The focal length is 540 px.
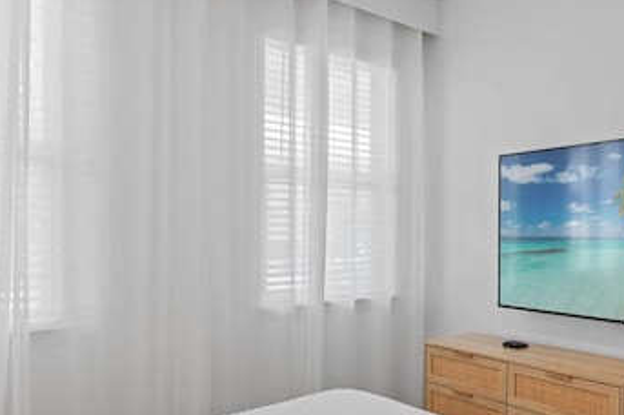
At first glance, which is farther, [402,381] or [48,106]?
[402,381]

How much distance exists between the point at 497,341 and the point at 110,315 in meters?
1.96

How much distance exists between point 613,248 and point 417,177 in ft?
4.69

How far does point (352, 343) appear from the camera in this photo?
10.6ft

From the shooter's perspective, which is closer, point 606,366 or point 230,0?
point 606,366

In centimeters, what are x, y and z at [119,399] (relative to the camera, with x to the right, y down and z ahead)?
(-84, 86, 255)

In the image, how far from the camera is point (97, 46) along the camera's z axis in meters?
2.57

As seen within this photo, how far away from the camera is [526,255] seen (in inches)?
110

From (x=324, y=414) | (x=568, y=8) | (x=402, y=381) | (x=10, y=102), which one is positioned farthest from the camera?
(x=402, y=381)

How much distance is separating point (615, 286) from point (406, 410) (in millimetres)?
1222

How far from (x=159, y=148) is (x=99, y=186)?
12.4 inches

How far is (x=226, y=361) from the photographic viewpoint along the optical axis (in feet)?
9.24

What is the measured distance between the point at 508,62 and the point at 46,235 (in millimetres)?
2535

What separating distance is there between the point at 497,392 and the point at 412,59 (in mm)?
2171

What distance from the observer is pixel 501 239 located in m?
2.95

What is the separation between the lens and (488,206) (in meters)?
3.21

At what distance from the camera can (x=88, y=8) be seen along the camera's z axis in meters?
2.56

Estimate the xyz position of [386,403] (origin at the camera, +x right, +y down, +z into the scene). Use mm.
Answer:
(289, 749, 2020)

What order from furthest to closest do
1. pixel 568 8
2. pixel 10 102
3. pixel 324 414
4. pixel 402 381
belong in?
pixel 402 381
pixel 568 8
pixel 10 102
pixel 324 414

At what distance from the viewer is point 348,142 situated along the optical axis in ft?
10.9

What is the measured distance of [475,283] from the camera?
3.26m

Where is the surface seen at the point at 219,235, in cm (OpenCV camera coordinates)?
(-44, 15, 281)

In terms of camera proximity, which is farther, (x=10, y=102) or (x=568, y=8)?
(x=568, y=8)
